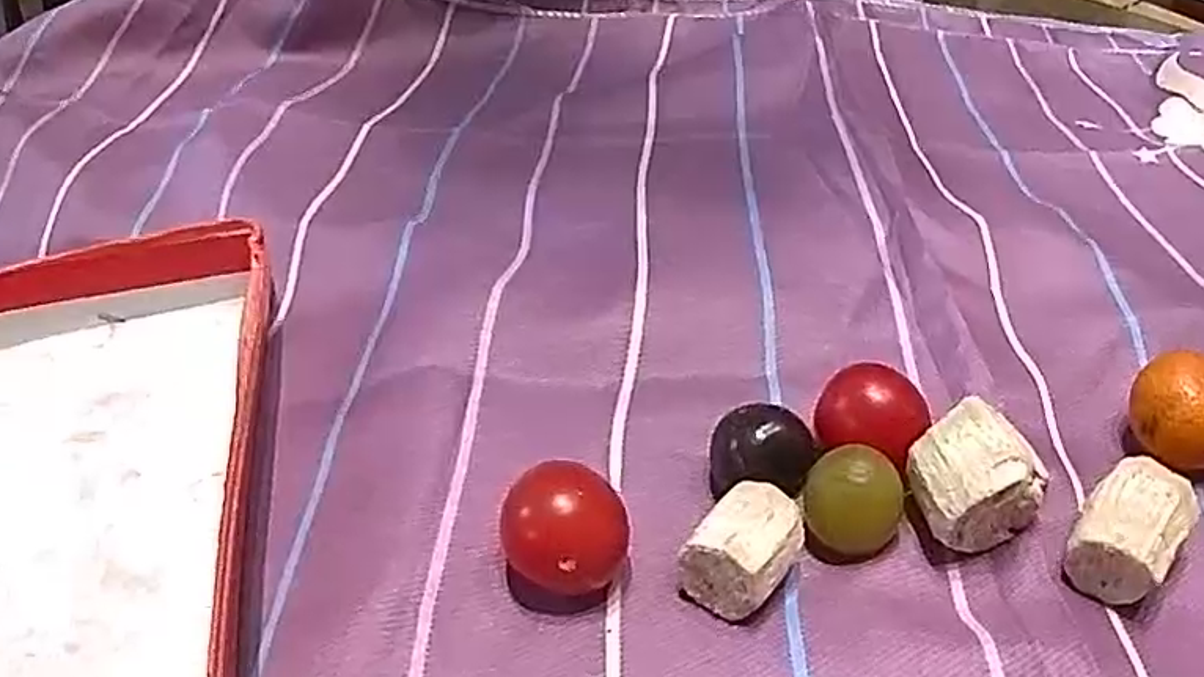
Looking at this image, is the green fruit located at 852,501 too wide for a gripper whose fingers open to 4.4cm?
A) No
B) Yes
A)
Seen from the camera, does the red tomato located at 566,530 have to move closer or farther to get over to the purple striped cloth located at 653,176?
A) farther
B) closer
A)
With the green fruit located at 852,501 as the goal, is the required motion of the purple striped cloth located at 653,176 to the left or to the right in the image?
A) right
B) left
A)
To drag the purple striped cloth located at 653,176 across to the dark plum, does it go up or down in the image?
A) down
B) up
A)
